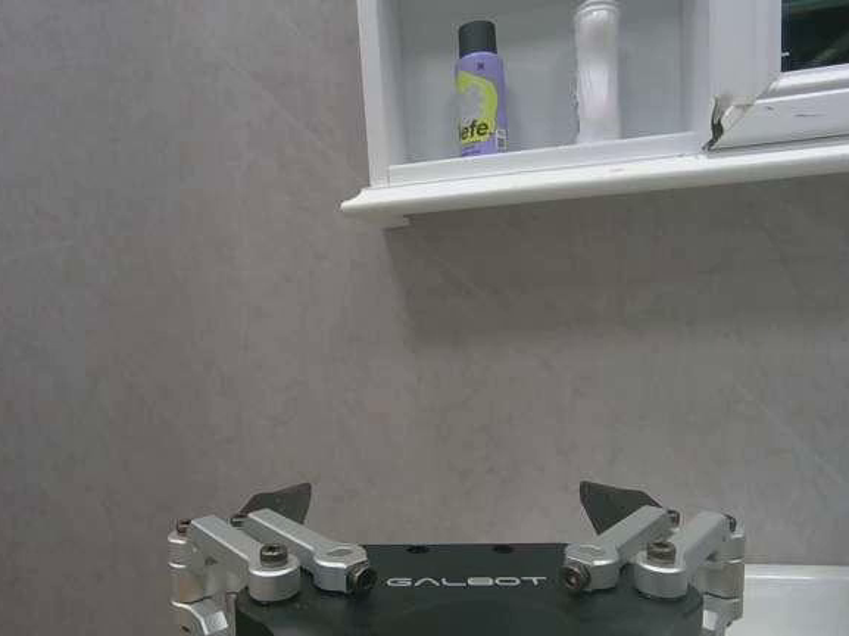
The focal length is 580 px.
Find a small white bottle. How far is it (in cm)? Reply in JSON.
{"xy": [606, 89], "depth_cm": 47.9}
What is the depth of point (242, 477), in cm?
67.7
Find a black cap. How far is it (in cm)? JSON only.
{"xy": [475, 36], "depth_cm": 49.7}
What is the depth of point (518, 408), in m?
0.599
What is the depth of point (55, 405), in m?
0.716
